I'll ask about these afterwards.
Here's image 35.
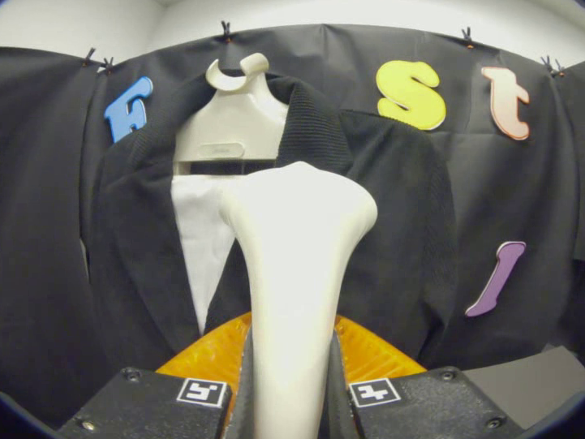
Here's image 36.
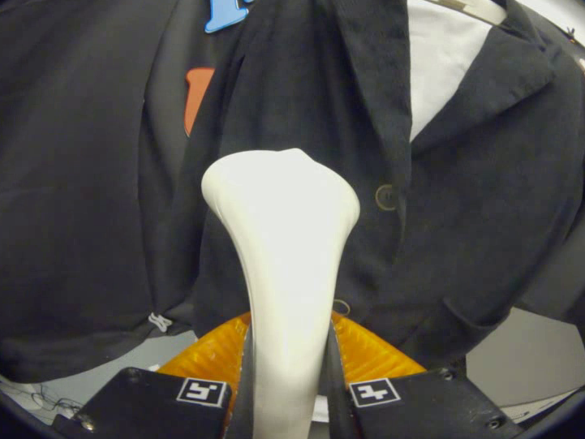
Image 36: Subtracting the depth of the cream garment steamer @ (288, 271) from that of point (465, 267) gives 0.06 metres.
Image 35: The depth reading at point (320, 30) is 0.59 metres.
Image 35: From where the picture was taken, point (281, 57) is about 0.62 metres away.
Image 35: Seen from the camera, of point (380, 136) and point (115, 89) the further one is point (115, 89).
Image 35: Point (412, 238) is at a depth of 0.19 metres.
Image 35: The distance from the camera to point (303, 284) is 0.12 metres.
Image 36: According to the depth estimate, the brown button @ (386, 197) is 0.18 metres from the camera.
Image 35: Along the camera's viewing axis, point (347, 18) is 0.59 metres out.
